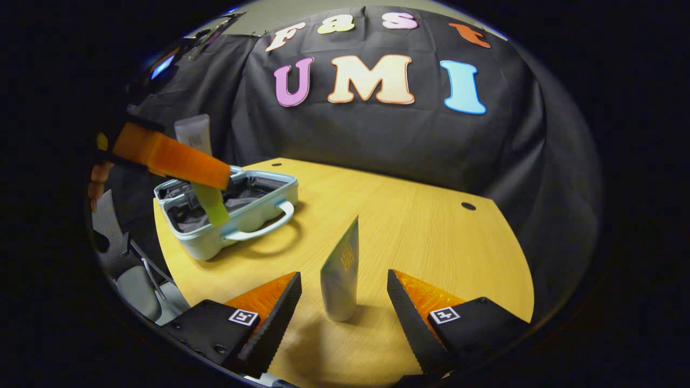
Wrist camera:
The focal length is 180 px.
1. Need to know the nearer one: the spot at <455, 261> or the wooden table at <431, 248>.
The spot at <455, 261>
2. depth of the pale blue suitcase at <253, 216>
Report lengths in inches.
About 12.5 inches
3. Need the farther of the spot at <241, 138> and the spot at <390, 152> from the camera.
The spot at <241, 138>
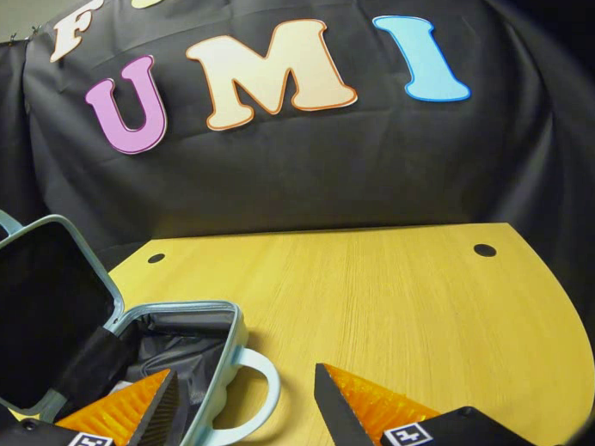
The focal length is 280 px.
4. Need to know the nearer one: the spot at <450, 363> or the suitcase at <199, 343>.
The spot at <450, 363>
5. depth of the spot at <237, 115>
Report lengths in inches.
About 24.8 inches
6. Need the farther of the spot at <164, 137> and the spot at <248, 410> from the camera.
The spot at <164, 137>
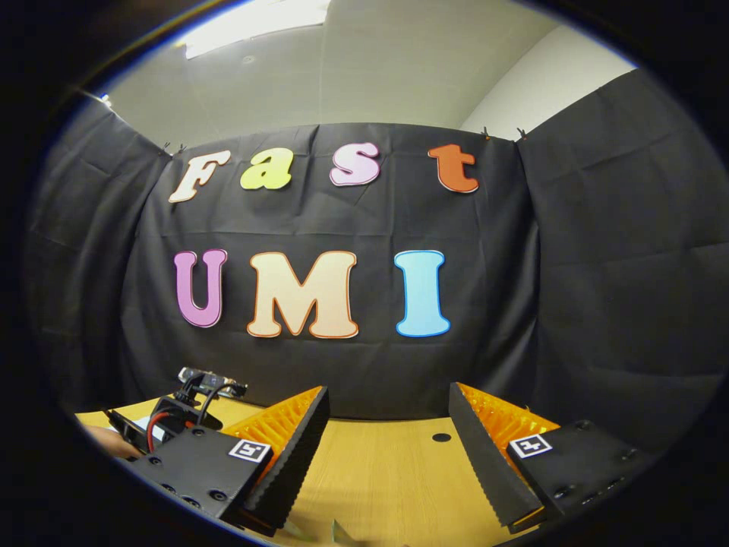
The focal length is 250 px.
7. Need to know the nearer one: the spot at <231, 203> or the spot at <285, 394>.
The spot at <285, 394>
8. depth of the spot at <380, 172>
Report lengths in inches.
About 34.0 inches
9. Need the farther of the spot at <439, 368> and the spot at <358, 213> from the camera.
The spot at <358, 213>
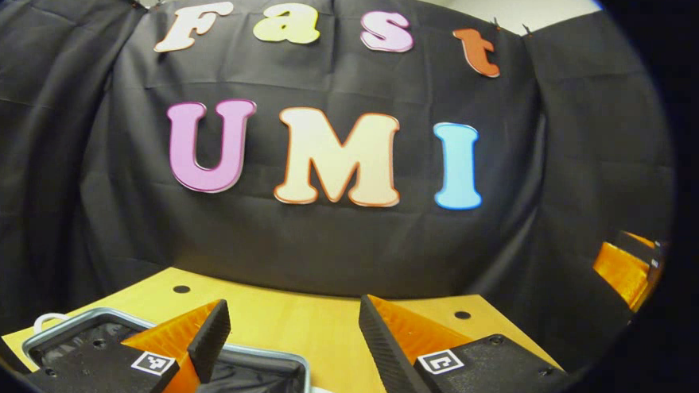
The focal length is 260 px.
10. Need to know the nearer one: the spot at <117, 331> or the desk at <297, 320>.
The spot at <117, 331>
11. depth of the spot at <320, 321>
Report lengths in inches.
About 21.8 inches
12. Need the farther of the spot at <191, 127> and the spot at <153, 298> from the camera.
The spot at <191, 127>
